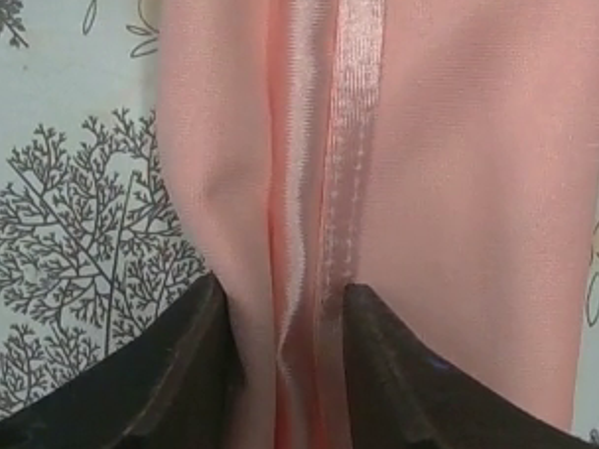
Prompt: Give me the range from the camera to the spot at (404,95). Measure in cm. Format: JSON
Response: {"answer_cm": 14.5}

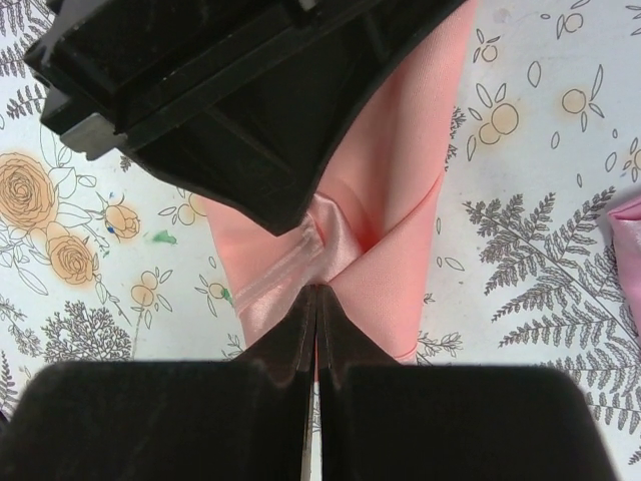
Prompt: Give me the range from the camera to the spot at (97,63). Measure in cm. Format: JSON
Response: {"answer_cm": 6.3}

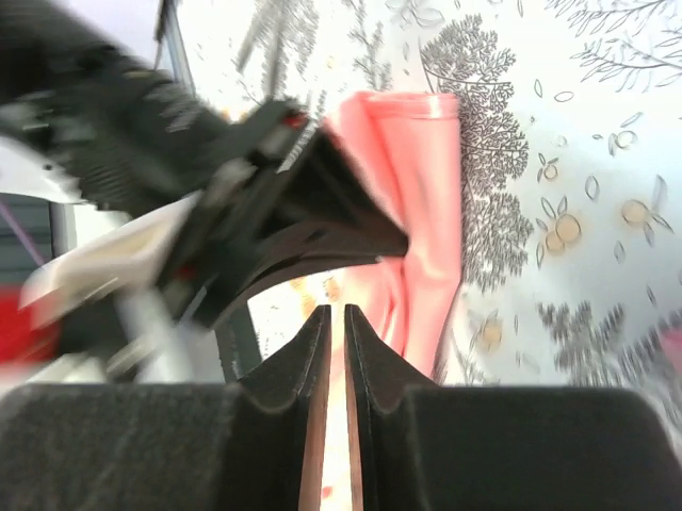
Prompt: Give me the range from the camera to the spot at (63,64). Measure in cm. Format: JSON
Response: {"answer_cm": 13.7}

